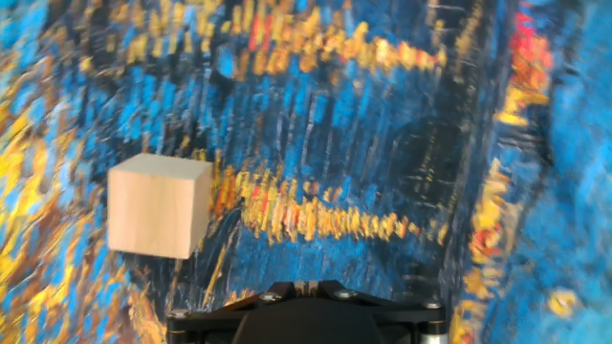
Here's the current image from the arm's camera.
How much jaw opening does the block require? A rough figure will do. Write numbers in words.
Eight centimetres.
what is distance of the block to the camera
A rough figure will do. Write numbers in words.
Thirty centimetres.
